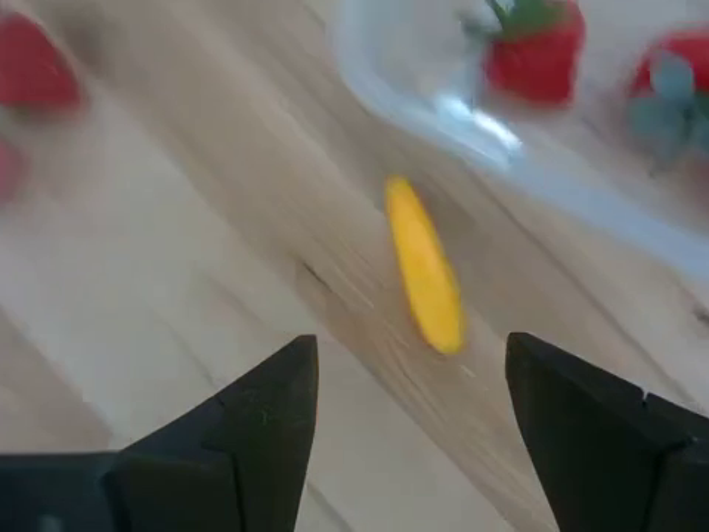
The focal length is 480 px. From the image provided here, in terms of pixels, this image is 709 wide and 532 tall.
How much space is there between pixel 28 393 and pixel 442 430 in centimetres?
15.9

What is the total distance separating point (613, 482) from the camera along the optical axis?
6.6cm

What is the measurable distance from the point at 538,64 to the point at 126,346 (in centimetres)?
17.7

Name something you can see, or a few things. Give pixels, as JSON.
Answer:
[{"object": "clear plastic tub", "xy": [486, 141]}]

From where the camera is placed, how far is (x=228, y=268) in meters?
0.180

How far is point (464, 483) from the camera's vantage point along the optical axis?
173 mm

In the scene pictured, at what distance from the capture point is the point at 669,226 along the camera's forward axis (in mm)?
167

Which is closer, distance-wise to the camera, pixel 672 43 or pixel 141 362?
pixel 672 43

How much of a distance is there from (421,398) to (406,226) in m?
0.063

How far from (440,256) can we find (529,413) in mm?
77

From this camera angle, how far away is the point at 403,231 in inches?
6.42

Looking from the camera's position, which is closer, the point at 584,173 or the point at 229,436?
the point at 229,436

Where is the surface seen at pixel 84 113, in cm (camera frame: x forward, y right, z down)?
(18.5, -10.3, -5.8)

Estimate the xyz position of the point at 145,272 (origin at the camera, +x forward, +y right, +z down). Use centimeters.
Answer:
(18.3, -7.9, 0.3)

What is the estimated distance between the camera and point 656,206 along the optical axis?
0.167 m

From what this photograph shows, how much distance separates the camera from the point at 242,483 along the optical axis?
61mm

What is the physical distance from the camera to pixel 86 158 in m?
0.185

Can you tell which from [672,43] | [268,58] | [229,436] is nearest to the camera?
[229,436]
